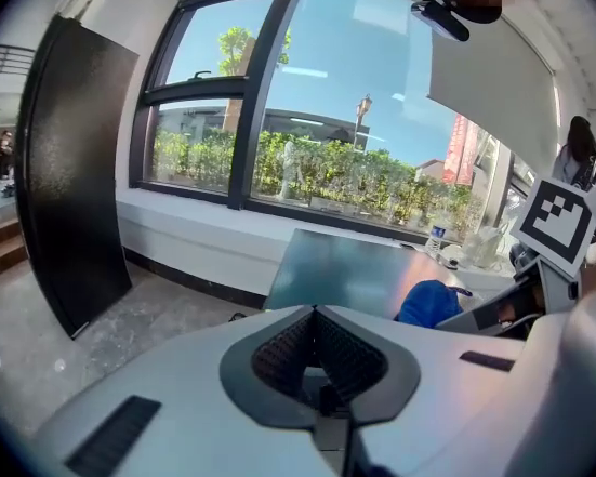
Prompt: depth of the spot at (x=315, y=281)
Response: 9.5 inches

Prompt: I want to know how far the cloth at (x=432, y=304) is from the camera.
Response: 5.8 inches

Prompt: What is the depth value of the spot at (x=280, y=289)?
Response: 8.4 inches

